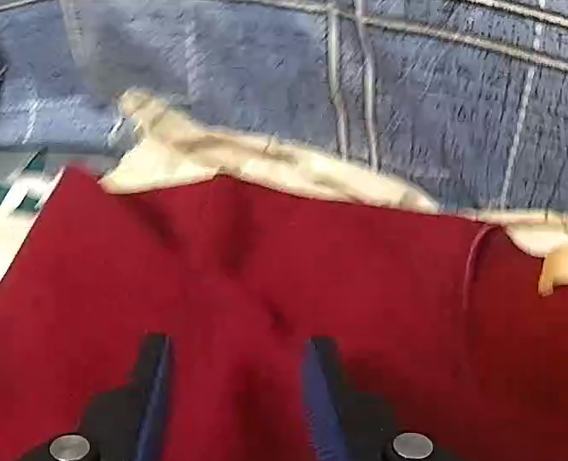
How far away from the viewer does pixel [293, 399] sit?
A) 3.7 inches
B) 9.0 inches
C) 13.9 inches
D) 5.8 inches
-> D
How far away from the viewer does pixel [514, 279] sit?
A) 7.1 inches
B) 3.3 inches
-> A
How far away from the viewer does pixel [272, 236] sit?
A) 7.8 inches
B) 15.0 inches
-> A
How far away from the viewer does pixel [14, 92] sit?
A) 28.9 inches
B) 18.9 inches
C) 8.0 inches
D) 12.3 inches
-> D
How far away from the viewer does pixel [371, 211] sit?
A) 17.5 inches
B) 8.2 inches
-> B
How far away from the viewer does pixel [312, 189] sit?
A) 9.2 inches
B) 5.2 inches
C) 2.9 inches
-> A
